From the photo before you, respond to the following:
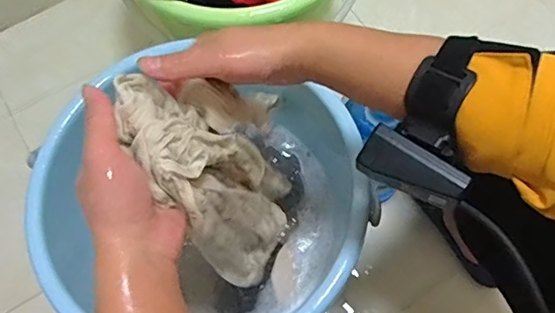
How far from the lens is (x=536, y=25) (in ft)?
2.99

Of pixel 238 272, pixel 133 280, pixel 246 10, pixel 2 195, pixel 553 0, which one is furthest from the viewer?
pixel 553 0

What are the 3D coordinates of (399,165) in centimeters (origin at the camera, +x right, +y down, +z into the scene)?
(7.8, 0.6, 33.2)

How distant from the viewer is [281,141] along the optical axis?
0.64 m

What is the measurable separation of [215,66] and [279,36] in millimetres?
47

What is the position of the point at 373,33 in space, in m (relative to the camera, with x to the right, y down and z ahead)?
(0.064, -0.081, 0.342)

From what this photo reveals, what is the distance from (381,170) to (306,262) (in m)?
0.28

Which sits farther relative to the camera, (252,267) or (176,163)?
(252,267)

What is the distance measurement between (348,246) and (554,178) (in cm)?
20.5

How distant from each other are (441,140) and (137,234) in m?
0.19

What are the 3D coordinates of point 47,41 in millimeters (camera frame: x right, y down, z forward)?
(-390, -195, 877)

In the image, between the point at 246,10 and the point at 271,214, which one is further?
the point at 246,10

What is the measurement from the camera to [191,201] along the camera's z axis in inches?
12.77

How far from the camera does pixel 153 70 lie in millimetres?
339

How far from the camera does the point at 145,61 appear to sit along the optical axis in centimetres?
33.8

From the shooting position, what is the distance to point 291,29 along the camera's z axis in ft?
1.13

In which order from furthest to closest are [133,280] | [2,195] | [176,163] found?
[2,195], [176,163], [133,280]

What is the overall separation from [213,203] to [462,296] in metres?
0.50

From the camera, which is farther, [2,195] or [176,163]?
[2,195]

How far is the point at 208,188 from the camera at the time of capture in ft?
1.15

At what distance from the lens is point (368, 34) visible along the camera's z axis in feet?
1.12

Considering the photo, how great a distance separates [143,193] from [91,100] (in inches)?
2.49

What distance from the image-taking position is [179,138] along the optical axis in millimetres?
323
